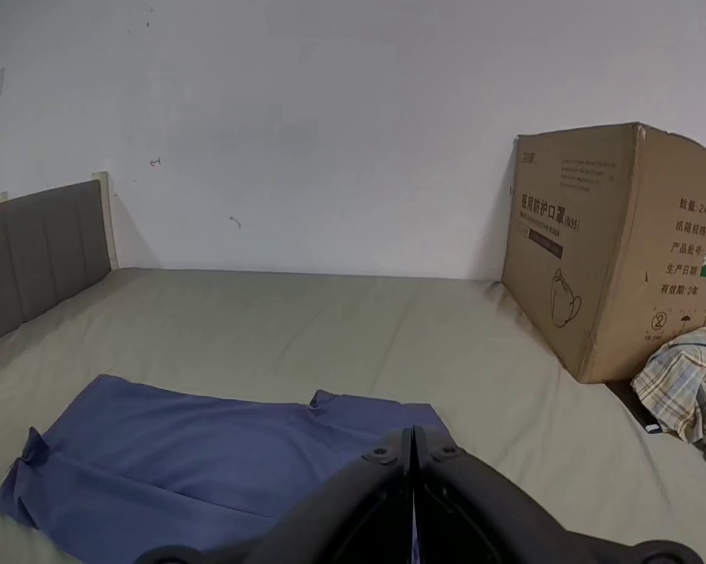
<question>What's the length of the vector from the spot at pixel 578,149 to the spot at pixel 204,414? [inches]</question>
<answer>about 34.3 in</answer>
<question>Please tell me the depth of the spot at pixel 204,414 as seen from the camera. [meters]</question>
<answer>about 0.509 m</answer>
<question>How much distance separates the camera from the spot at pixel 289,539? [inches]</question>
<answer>about 2.2 in</answer>
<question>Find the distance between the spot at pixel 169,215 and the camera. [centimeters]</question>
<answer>about 118.6 cm</answer>
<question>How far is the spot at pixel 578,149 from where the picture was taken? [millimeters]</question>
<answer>about 592 mm</answer>
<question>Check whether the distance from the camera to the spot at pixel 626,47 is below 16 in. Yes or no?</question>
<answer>no</answer>
